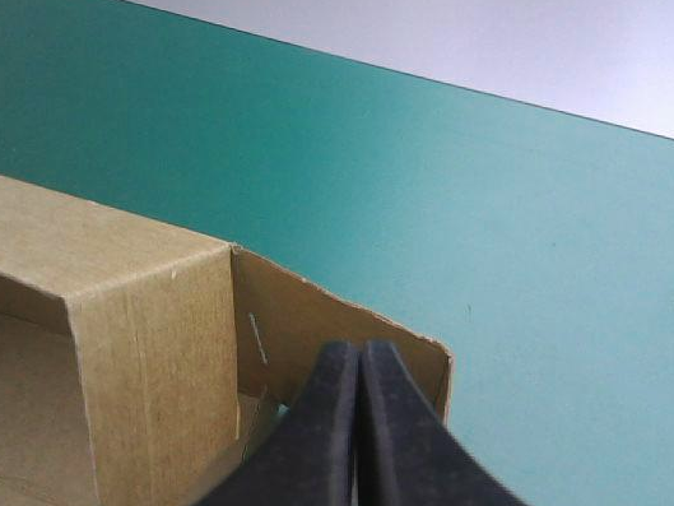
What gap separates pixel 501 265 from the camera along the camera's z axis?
479 millimetres

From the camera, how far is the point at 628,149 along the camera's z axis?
52.5 cm

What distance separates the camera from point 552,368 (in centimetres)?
43.7

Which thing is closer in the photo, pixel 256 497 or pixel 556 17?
pixel 256 497

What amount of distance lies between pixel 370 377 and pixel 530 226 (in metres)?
0.421

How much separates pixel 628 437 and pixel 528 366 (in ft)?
0.243

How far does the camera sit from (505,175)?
1.710 feet

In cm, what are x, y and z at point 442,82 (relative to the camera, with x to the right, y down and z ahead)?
(9.9, -15.9, 57.9)

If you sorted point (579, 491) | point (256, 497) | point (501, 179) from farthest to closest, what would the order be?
point (501, 179) > point (579, 491) > point (256, 497)

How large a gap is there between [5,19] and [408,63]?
42.3 cm

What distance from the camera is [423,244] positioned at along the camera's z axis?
0.493 m

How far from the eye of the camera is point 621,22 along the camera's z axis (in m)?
0.601

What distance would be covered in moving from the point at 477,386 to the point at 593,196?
0.621ft

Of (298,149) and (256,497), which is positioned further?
(298,149)

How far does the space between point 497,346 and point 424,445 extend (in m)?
0.380

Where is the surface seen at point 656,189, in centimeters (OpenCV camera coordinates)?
(25.8, -5.2, 50.4)

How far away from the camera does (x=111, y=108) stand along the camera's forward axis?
1.922 feet

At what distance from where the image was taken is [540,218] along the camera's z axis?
1.634ft

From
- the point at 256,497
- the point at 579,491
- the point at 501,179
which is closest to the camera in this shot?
the point at 256,497

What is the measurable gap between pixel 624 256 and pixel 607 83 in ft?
0.597

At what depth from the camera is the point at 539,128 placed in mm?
543

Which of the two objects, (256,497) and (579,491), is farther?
(579,491)

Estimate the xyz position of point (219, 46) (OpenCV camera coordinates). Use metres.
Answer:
(-0.116, -0.205, 0.621)
